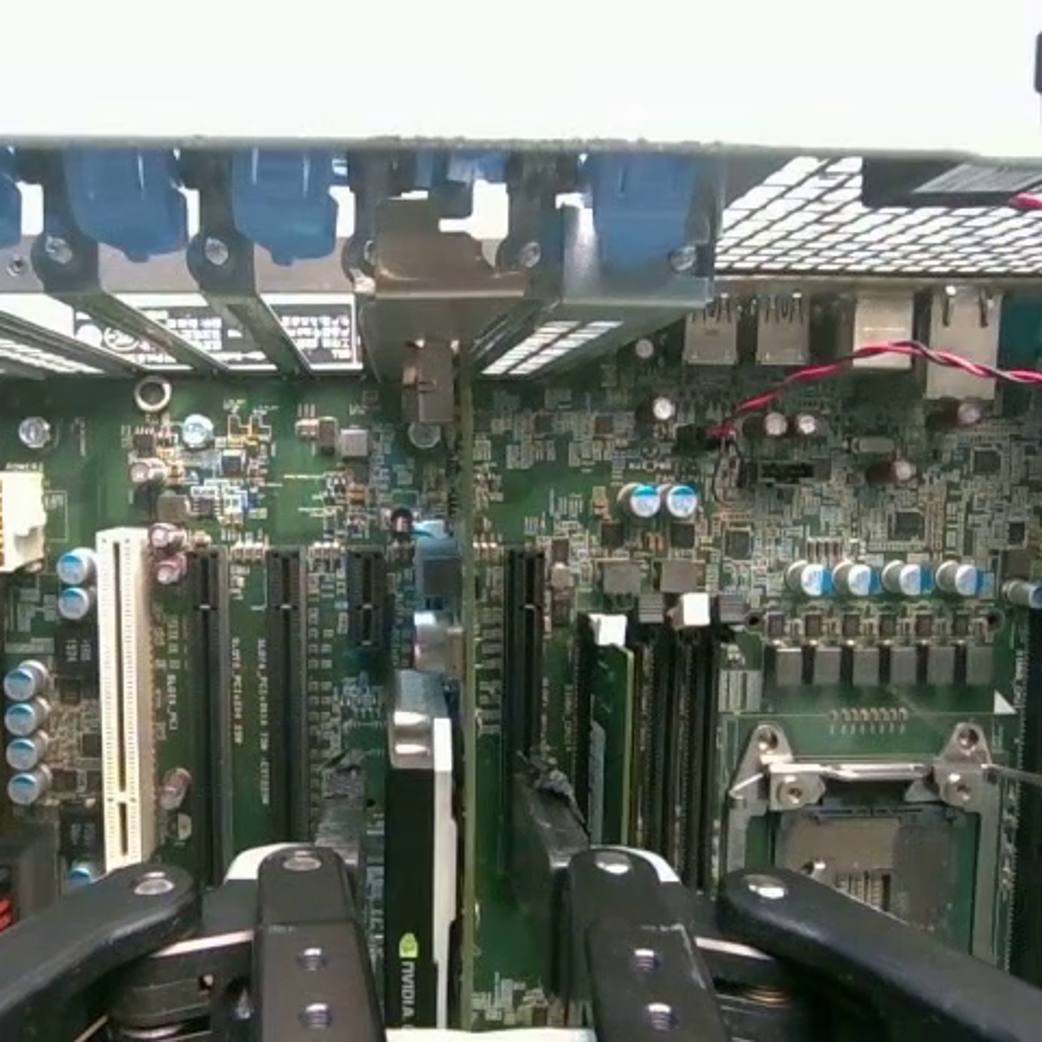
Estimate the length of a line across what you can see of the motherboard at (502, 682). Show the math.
Actual size ≈ 27.1 cm
Edge pixels: (12, 729), (1027, 633)
Size in the image = sqrt((1027 - 12)^2 + (729 - 633)^2) = 1020 px
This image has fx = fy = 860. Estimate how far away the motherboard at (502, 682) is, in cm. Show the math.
Depth = focal length * actual size / size in the image = 860 * 27.1 / 1020 = 22.8 cm
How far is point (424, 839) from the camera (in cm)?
14.8
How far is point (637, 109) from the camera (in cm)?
7.0
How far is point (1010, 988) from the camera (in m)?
0.083
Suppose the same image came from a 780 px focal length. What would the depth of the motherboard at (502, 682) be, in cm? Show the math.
Depth = focal length * actual size / size in the image = 780 * 27.1 / 1020 = 20.7 cm
